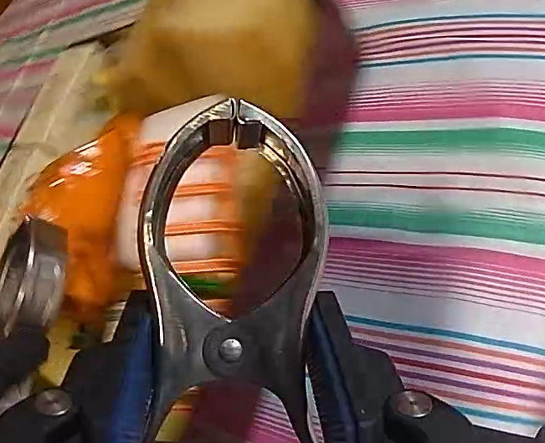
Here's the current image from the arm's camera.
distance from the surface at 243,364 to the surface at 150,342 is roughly 20 millimeters
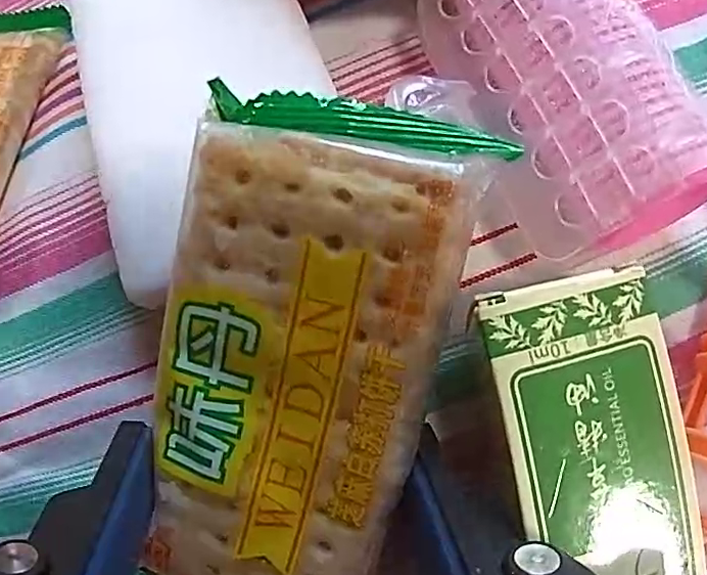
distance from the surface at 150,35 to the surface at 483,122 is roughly 85 millimeters
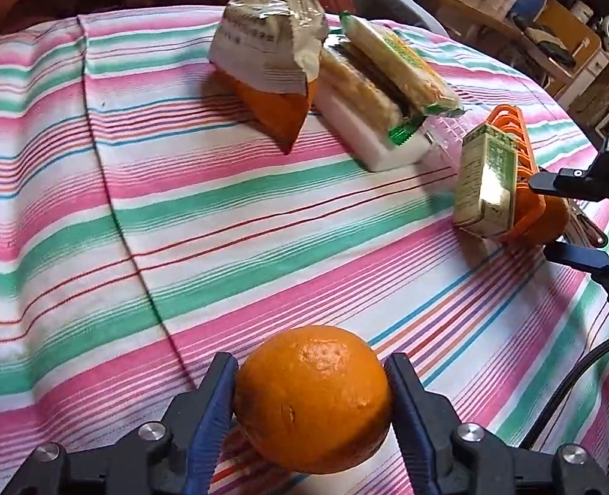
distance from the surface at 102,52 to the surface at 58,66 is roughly 34 millimeters
